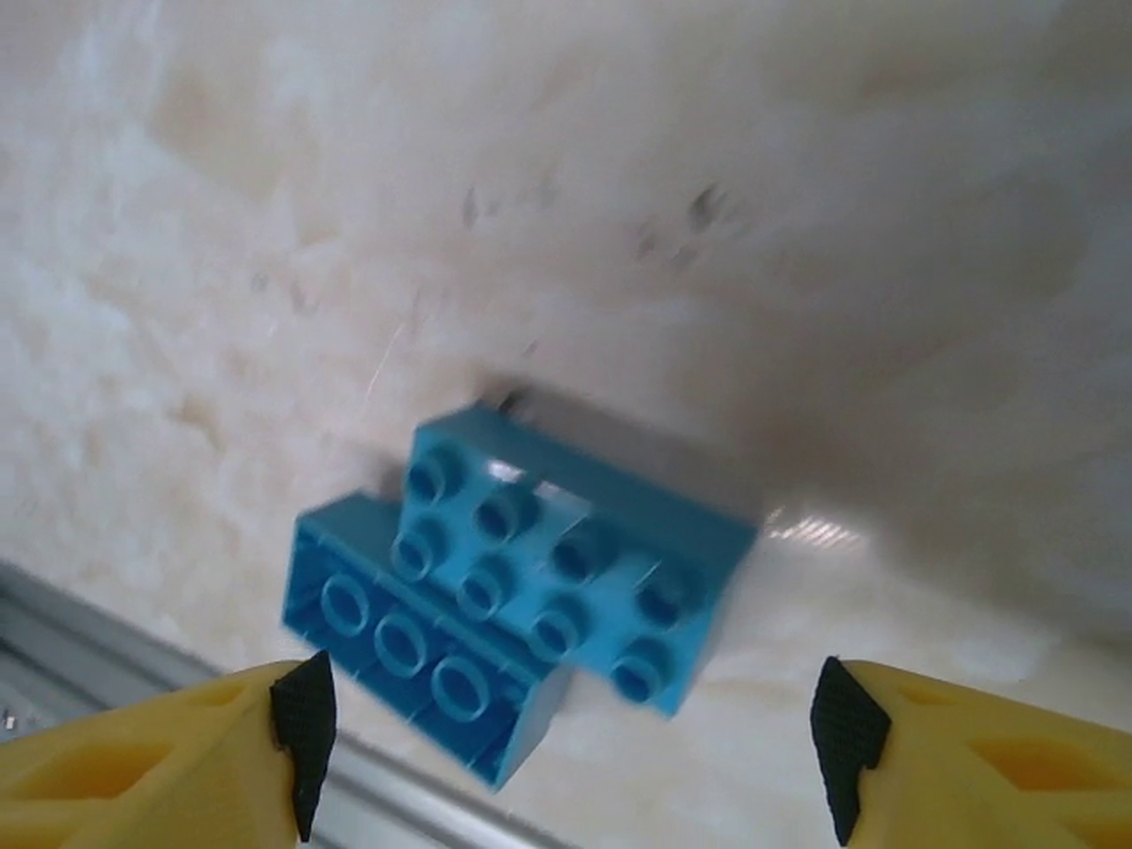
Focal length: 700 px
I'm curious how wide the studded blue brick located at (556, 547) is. 36 mm, roughly.
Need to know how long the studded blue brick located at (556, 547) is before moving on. I make the studded blue brick located at (556, 547) about 61 mm.
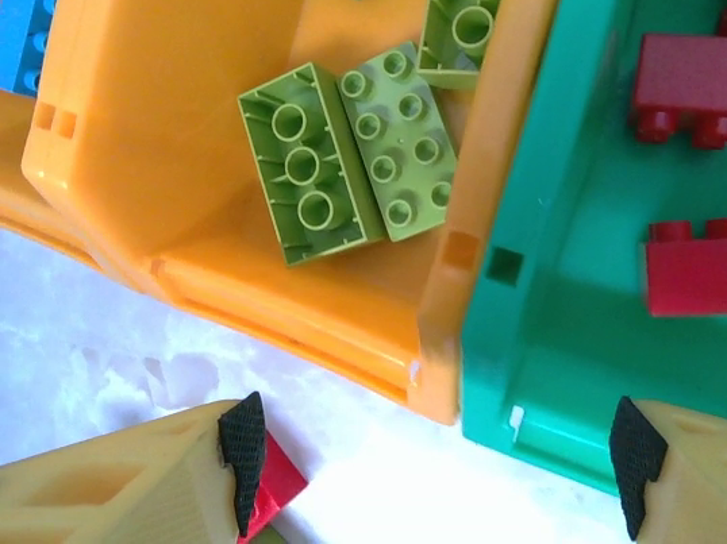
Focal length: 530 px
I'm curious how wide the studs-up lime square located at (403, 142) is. 30 mm, roughly.
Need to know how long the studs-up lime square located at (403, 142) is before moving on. I make the studs-up lime square located at (403, 142) about 62 mm.
